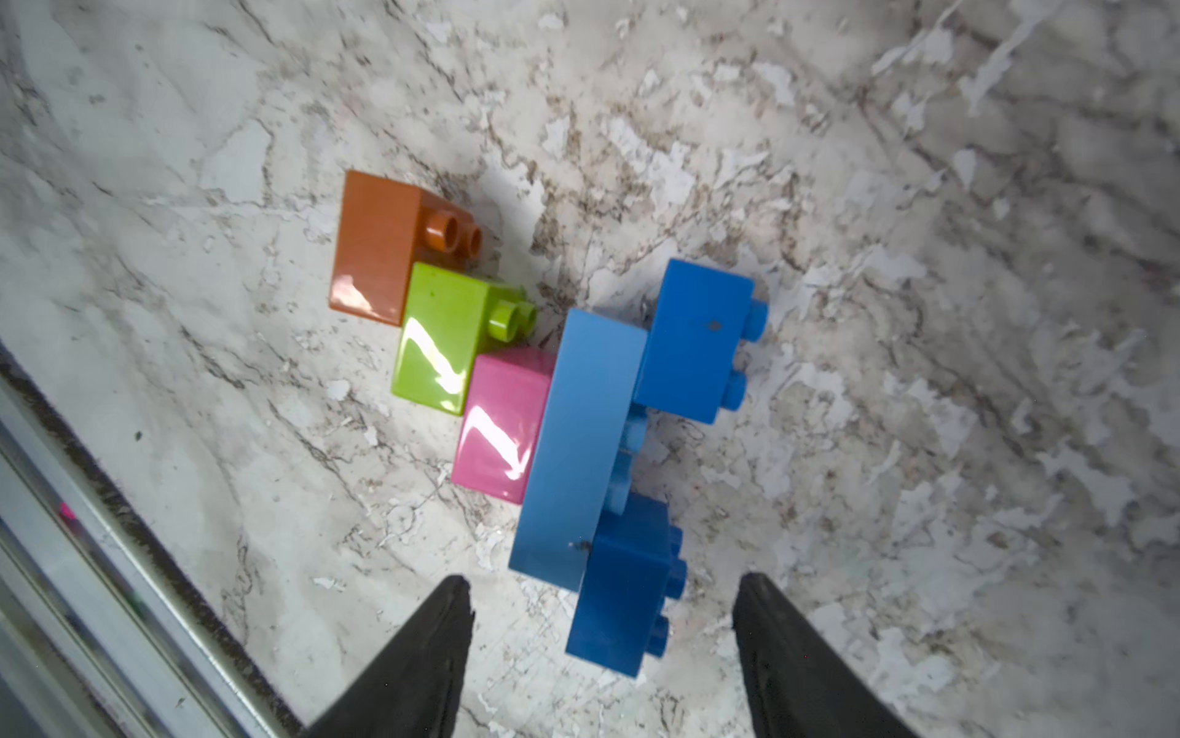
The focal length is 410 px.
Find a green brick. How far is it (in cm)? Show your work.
Location: (441, 339)
Endpoints: (442, 411), (478, 279)
Apparent size = √((478 − 442)² + (411 − 279)²) = 137 px
Real size ≈ 3.2 cm
Depth = focal length × real size / apparent size = 410 × 3.2 / 137 = 9.6 cm
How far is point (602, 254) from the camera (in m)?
0.124
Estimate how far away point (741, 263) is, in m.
0.118
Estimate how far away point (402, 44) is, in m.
0.124
